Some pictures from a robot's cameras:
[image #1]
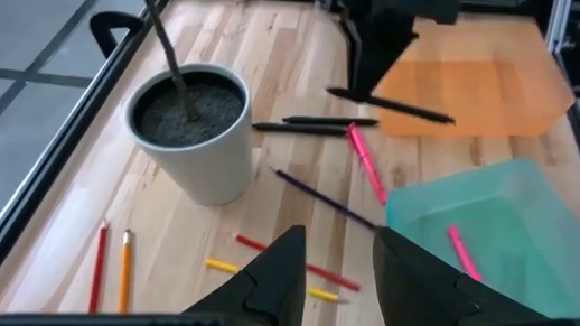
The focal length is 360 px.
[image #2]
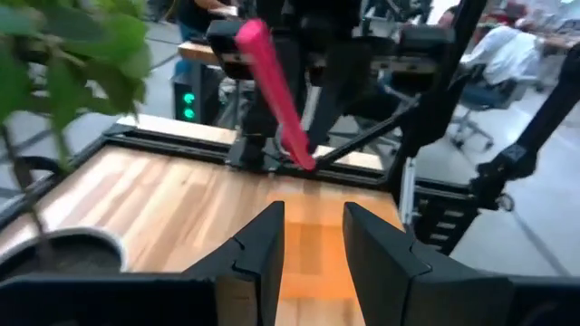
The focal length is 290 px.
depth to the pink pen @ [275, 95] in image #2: 13.7 centimetres
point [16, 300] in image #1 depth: 42.4 centimetres
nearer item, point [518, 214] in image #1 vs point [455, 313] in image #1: point [455, 313] in image #1
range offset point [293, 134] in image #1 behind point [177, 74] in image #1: 17.5 centimetres
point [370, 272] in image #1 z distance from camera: 41.2 centimetres
